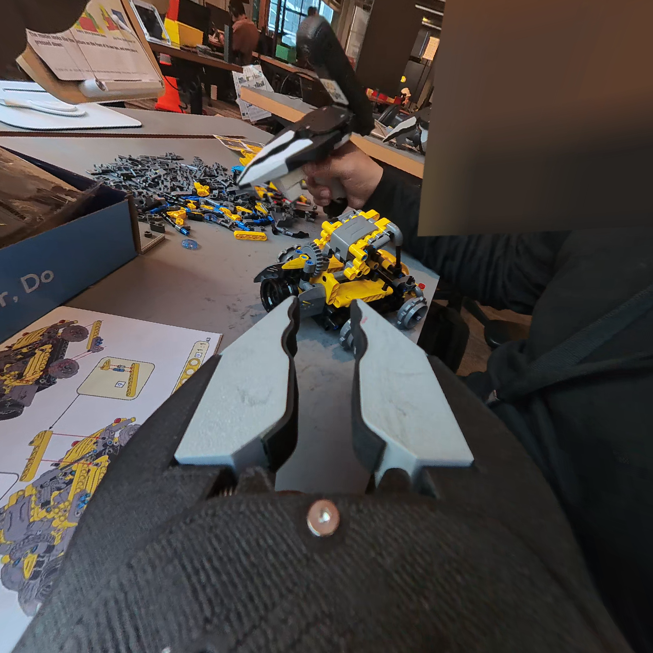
Depth of the surface at (217,159) from the viewer in centimeters?
around 53.1 centimeters

For the surface at (651,282) and the surface at (218,254), which is farther from the camera?
the surface at (218,254)

Depth of the surface at (343,412) from the viewer in centimeters?
around 20.1 centimeters

depth check: the surface at (56,145) vs the surface at (374,458), which is farther
the surface at (56,145)

Distance of the surface at (336,210) from the lens in centimeters?
around 41.6 centimeters

need distance the surface at (651,282) to the surface at (343,412)
[centimeters]
around 23.4 centimeters

How far is the surface at (336,210) from the surface at (374,458) in centimeters?
around 40.3 centimeters

